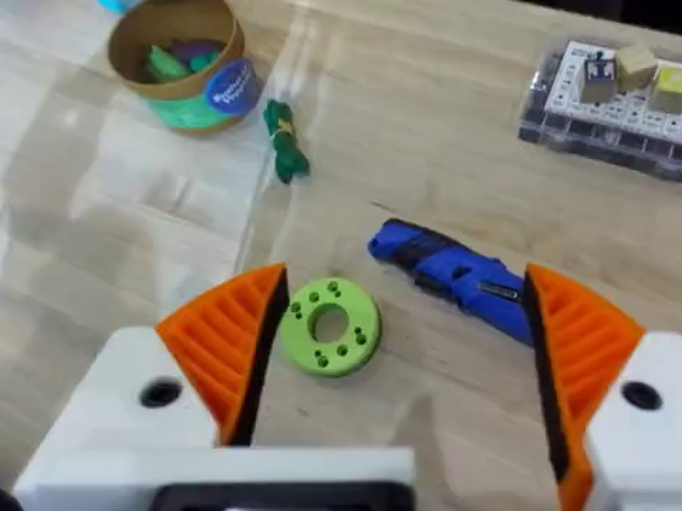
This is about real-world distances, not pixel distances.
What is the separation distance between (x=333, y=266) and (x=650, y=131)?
31.3cm

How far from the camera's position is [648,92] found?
455 mm

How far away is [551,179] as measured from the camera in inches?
19.11

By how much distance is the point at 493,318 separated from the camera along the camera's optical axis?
418 millimetres

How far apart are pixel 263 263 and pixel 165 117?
191 millimetres

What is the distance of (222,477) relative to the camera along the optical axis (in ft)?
0.36

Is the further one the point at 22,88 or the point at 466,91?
the point at 22,88

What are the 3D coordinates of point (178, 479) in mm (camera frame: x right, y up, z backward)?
(-32, -45, -110)

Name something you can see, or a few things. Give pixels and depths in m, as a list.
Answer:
- screwdriver [455,277]: 0.431 m

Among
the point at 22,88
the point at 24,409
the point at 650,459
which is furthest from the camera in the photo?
the point at 22,88

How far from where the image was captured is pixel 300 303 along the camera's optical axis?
0.47 m

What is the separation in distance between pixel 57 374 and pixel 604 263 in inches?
20.18

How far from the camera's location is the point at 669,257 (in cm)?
43.3

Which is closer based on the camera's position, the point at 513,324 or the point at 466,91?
the point at 513,324

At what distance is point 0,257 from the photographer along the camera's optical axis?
1.934 ft

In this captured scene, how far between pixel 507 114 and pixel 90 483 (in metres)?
0.51

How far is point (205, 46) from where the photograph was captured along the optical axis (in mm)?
583

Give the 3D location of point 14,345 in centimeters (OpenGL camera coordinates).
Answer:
(-31.4, -8.7, -54.3)
